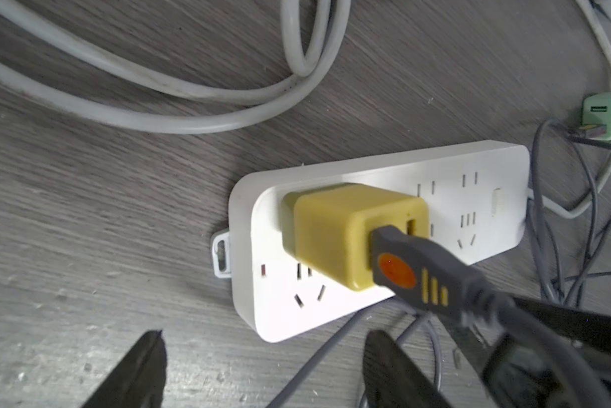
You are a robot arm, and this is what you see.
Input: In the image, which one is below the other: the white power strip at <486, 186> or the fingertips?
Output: The fingertips appear below the white power strip at <486, 186> in the image.
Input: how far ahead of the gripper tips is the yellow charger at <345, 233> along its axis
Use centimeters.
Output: 3.0 centimeters or so.
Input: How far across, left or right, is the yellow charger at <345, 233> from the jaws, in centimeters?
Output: About 3.0 centimeters to the right, I think.
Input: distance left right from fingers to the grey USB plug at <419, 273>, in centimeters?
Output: Probably 4.9 centimeters to the right.
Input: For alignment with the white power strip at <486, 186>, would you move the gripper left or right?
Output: It's right for the white power strip at <486, 186>.
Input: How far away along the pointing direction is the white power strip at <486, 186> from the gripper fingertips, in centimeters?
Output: It's 13.0 centimeters.
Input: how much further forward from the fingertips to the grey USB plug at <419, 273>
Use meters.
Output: Roughly 0.014 meters ahead of the tips.
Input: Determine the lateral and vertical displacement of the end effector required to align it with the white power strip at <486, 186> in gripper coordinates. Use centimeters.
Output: Shift 15.2 centimeters to the right and 2.6 centimeters down.
